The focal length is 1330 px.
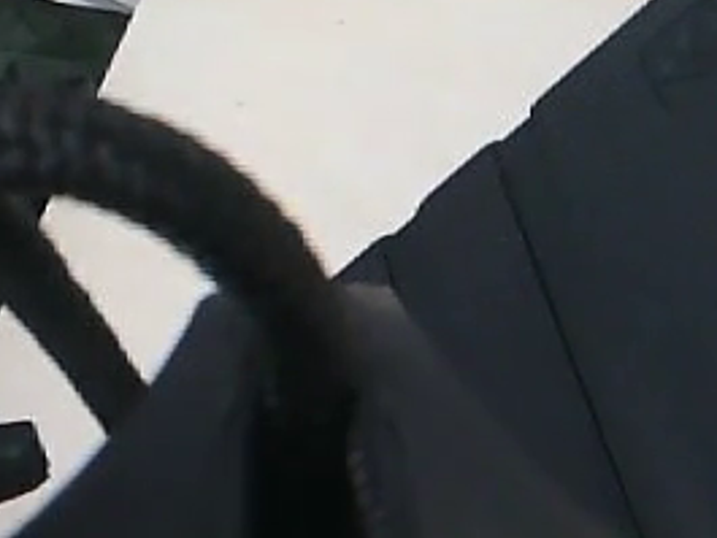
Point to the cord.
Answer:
(104, 174)

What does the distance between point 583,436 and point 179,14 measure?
35.9 cm

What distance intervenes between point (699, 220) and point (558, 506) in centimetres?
18.3

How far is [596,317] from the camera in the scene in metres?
0.27

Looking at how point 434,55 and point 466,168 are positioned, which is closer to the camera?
point 466,168

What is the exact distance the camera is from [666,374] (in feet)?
0.84

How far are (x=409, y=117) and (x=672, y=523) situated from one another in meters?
0.21

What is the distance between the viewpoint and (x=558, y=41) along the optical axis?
0.39m

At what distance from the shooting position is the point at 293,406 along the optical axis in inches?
4.01

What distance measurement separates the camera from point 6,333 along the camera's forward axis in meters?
0.60

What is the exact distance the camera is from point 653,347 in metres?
0.26

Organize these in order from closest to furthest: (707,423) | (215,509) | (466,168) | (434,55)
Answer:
1. (215,509)
2. (707,423)
3. (466,168)
4. (434,55)

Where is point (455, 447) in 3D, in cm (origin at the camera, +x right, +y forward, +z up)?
(0.6, 9.1, -1.1)

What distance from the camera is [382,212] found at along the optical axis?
42.6cm

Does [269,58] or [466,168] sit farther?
[269,58]

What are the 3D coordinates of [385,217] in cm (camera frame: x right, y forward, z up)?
(0.9, 42.3, 1.6)

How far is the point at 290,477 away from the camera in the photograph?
0.342 ft

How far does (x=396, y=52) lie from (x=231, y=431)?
365 millimetres
